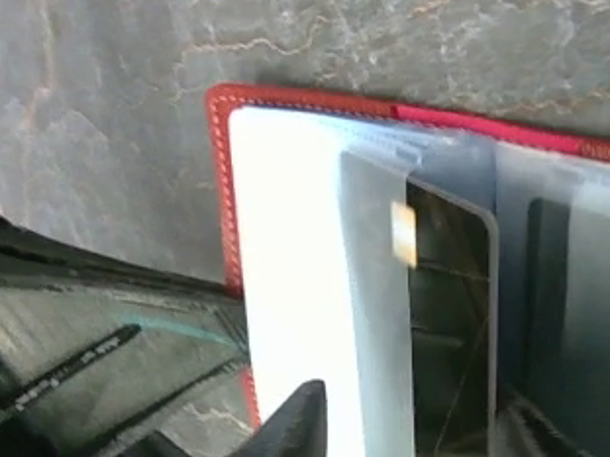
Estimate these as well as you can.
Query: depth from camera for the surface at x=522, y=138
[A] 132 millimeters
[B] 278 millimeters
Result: A
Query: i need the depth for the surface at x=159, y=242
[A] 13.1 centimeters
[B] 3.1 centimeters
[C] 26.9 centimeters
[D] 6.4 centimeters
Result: C
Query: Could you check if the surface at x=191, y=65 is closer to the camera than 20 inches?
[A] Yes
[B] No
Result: A
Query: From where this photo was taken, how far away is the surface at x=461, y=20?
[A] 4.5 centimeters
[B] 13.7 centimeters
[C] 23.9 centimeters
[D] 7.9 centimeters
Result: B
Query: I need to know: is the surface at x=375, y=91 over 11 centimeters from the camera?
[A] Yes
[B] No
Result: A
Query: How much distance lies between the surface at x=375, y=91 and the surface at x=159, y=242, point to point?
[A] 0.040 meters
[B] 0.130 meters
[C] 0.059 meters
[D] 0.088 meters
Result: B
